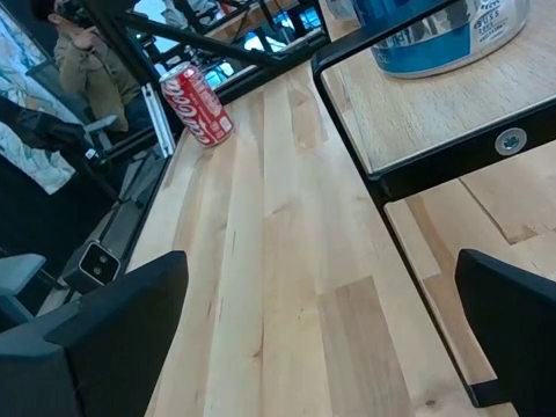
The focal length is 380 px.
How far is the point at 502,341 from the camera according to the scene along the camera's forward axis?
0.084 m

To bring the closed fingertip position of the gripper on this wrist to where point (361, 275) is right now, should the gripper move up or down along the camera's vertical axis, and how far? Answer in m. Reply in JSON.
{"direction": "down", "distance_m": 0.031}

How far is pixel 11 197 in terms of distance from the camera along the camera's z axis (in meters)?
2.357

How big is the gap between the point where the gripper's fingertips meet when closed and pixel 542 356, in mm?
53

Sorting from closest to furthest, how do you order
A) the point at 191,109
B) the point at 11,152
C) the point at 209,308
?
the point at 209,308, the point at 191,109, the point at 11,152

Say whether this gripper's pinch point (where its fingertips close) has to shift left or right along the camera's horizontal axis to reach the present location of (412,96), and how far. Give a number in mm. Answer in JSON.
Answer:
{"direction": "right", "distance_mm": 30}

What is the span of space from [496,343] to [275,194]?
34.2 cm

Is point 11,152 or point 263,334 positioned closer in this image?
point 263,334

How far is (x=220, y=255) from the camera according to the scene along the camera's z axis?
388mm

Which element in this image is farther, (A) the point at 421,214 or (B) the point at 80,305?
(A) the point at 421,214

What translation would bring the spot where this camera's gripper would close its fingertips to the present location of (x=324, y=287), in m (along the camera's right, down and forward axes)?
(0.021, 0.042, 0.179)

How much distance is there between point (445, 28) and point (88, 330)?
0.124 metres

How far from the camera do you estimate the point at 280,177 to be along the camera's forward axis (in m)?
0.440

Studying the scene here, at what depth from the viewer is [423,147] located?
0.102m

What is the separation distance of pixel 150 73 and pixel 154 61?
1.11 inches

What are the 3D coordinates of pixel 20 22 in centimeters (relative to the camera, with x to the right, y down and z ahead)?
(-217.8, -157.4, 325.9)

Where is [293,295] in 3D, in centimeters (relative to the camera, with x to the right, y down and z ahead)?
(1.3, 6.9, 29.8)

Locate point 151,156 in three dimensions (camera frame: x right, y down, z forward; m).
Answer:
(-0.267, -0.109, 0.808)

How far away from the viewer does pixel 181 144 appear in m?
0.728

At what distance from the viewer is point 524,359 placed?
0.253 ft

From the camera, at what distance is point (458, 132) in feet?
0.325

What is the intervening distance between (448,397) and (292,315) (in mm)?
123

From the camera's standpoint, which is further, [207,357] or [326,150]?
[326,150]

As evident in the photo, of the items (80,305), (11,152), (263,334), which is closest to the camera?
(80,305)

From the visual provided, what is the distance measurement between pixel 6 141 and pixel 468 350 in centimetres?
294.7

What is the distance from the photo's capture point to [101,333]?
68 mm
